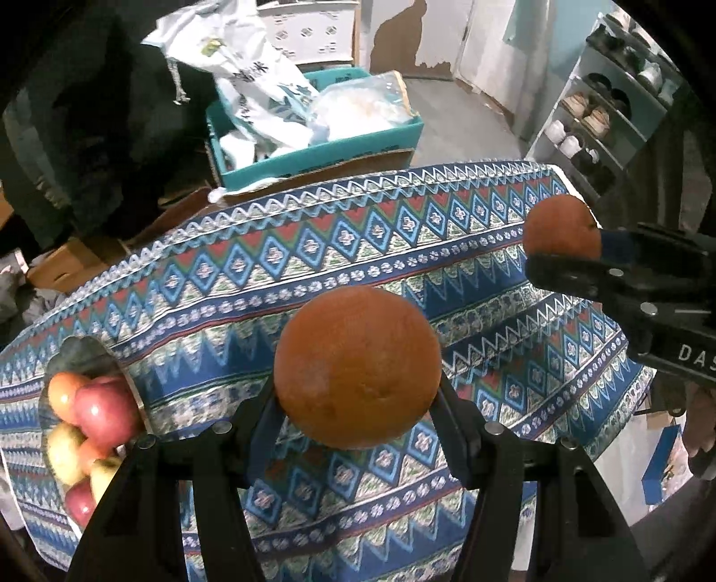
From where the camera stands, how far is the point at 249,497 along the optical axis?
0.16 meters

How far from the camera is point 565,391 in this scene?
22.8 centimetres

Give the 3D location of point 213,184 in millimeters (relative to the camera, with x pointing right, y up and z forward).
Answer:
(-349, 287, 561)

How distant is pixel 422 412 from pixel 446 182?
29.4 cm

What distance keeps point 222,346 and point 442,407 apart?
0.611 ft

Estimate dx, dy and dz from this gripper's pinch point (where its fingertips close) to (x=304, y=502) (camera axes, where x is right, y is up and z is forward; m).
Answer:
(-0.040, -0.120, 0.037)

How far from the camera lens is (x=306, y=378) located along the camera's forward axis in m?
0.08

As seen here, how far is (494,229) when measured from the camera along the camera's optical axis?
1.000 ft

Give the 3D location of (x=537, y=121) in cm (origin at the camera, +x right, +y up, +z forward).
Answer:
(89.8, 89.0, 91.4)

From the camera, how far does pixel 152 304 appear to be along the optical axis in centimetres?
22.2

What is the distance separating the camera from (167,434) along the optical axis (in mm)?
179

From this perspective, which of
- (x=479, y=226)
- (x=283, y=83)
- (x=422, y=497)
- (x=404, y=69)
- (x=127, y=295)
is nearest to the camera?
(x=422, y=497)

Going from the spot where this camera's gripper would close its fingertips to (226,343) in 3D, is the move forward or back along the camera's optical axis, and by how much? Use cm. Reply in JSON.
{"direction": "forward", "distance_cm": 8.0}

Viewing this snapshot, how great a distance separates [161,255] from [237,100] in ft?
0.90

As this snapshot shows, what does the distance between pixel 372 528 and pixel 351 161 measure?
1.554ft

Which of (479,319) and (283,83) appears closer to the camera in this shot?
(479,319)

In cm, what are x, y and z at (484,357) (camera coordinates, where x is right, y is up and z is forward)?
(12.7, -5.5, 24.7)

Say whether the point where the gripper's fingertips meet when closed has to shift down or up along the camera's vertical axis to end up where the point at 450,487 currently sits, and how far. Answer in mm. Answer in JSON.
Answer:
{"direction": "down", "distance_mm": 125}

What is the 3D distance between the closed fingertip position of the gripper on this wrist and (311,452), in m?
0.11

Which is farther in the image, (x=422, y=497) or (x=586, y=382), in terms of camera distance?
(x=586, y=382)

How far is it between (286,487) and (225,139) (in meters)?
0.52

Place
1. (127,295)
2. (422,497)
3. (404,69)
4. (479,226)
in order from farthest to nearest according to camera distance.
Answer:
(404,69), (479,226), (127,295), (422,497)

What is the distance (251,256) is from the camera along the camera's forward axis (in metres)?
0.25

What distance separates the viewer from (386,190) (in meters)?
0.28

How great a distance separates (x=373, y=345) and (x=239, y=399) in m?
0.16

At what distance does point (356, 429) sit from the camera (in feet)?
0.26

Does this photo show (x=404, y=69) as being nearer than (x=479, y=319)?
No
